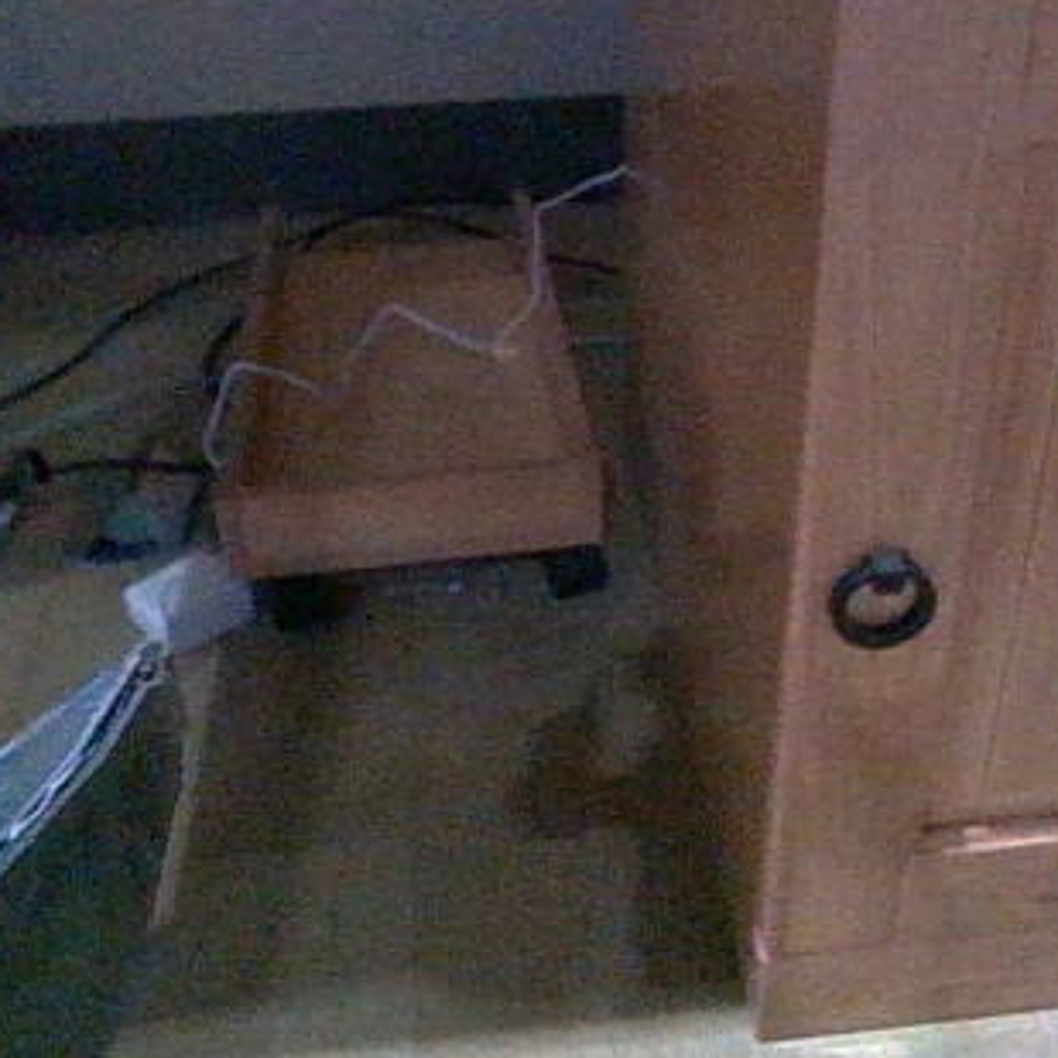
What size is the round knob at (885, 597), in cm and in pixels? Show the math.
True span ~ 4.0 cm
Edges: (844, 639), (917, 566)
Span in the image = sqrt((917 - 844)**2 + (639 - 566)**2) = 103 px
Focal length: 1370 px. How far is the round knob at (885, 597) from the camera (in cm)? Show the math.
Depth = focal length * true span / span in the image = 1370 * 4.0 / 103 = 53.2 cm
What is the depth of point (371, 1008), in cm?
70.4
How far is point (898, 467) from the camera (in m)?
0.476
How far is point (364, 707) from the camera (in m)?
0.934
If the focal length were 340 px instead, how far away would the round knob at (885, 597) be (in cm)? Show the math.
Depth = focal length * true span / span in the image = 340 * 4.0 / 103 = 13.2 cm
